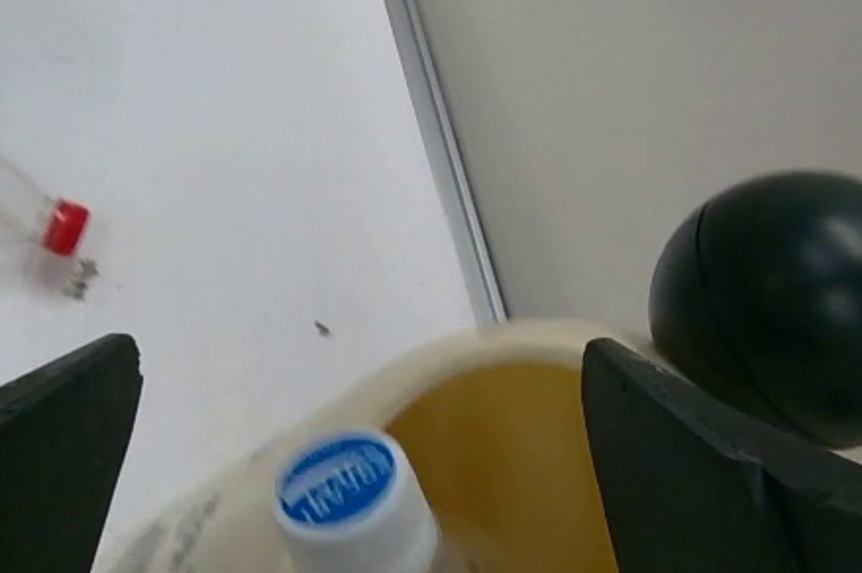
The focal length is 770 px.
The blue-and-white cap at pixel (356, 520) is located 3.2 cm from the end effector's fingertips.
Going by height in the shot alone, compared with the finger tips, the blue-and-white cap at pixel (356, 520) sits lower.
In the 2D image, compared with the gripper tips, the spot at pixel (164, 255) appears higher.
